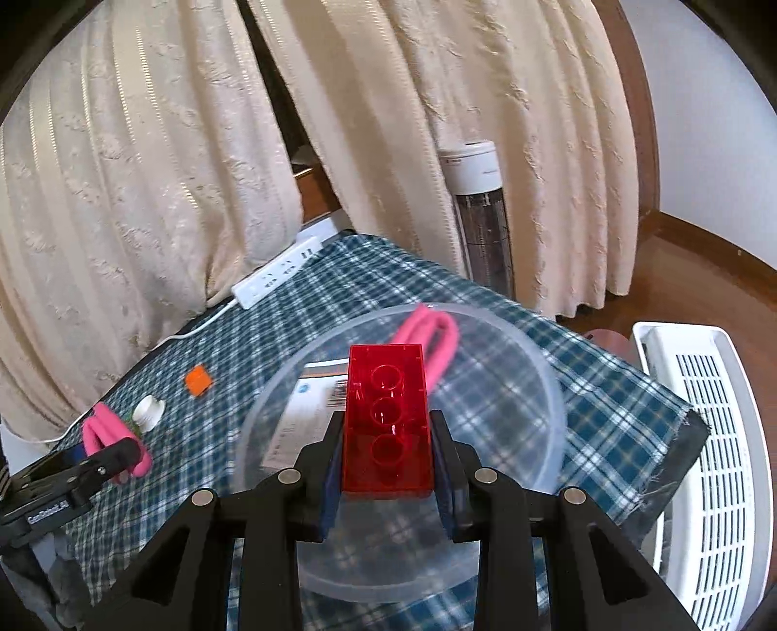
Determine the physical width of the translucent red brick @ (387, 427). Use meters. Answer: approximately 0.032 meters
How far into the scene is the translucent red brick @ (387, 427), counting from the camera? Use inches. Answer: approximately 4.1 inches
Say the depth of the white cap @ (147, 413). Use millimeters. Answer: approximately 314 millimeters
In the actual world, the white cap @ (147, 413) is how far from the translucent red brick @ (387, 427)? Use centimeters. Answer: approximately 40.7 centimeters
